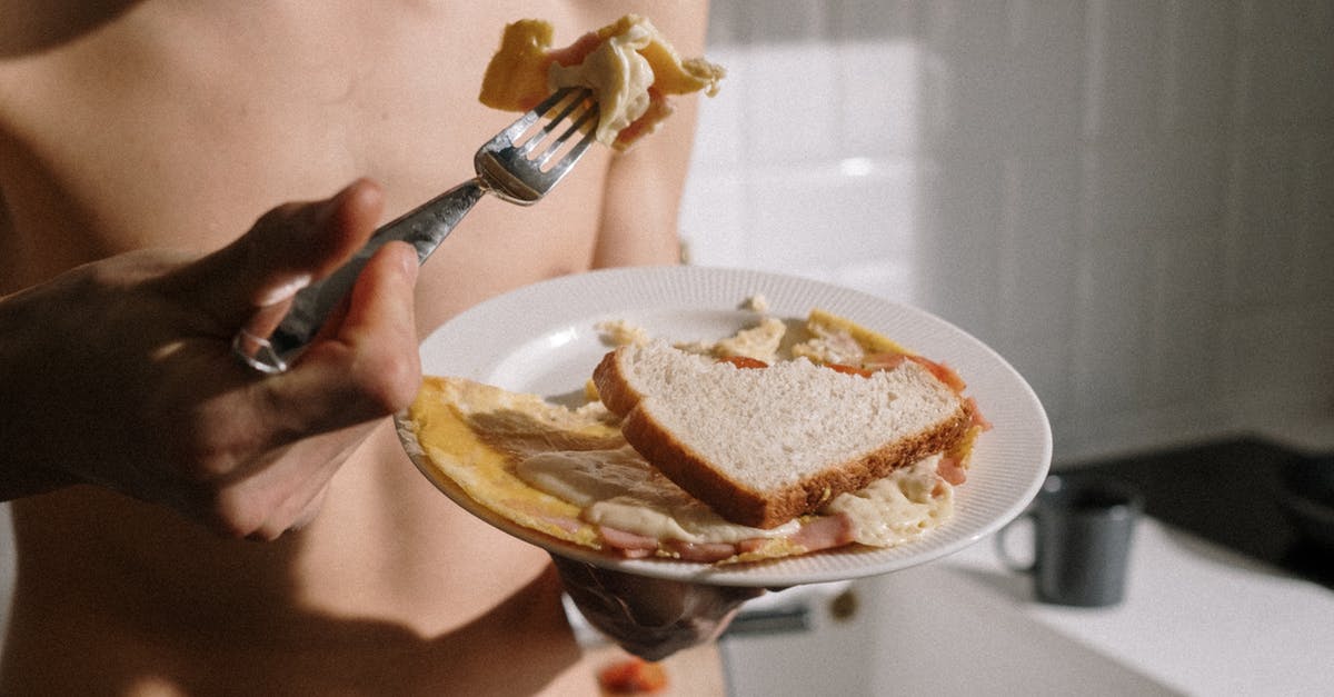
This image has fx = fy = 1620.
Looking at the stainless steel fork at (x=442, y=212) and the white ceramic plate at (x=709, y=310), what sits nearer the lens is the stainless steel fork.
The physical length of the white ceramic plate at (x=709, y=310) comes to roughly 27.3 centimetres.
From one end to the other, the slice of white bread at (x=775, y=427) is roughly 14.5 centimetres.
